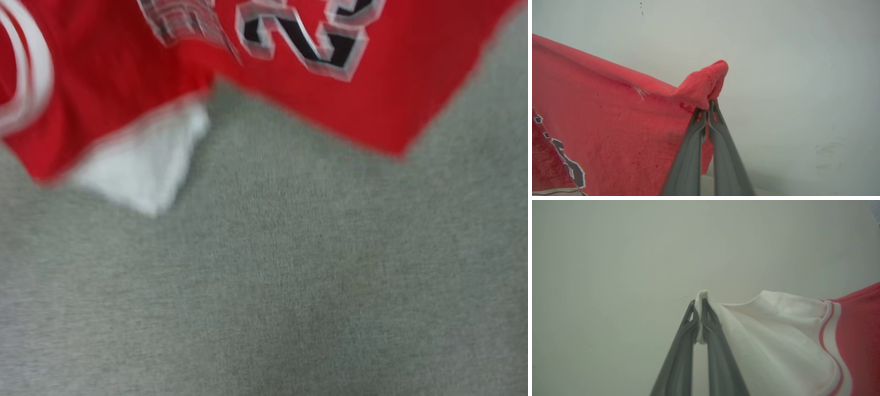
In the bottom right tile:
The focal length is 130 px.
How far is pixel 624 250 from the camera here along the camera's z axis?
0.401 metres

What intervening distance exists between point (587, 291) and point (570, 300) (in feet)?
0.175

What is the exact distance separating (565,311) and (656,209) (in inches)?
15.96

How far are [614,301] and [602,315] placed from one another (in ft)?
0.176

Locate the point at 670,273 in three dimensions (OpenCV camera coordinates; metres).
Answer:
(-0.112, -0.062, 0.422)

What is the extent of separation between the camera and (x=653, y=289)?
1.344 ft

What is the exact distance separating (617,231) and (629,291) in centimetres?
19.0

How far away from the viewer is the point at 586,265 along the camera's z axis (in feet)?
1.250

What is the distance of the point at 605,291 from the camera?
0.384 meters

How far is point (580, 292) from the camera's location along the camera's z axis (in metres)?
0.373

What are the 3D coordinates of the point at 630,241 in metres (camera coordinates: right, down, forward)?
(-0.231, -0.159, 0.405)

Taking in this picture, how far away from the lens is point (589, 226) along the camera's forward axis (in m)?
0.389

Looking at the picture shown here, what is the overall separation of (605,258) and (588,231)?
0.096 meters

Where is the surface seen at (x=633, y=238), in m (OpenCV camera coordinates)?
(-0.225, -0.170, 0.406)

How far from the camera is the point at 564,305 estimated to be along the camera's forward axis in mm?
362

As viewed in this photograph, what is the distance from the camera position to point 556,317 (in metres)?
0.355

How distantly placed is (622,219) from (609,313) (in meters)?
0.287

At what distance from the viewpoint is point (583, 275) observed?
0.377 metres
